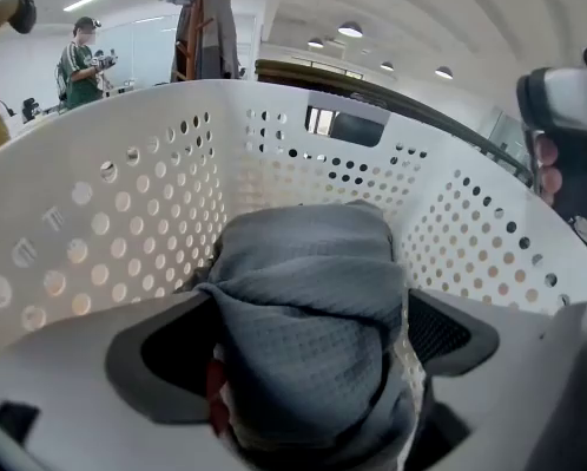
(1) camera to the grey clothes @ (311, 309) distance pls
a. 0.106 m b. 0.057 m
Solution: a. 0.106 m
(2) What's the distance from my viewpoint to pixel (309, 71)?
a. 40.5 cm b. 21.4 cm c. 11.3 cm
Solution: a. 40.5 cm
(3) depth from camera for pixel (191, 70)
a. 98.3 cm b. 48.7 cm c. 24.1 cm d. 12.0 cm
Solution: b. 48.7 cm
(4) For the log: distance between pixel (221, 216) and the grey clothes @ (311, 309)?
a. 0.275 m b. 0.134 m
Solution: b. 0.134 m
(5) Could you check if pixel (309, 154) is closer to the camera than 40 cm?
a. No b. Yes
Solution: b. Yes
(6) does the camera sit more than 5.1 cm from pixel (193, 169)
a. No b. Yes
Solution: b. Yes
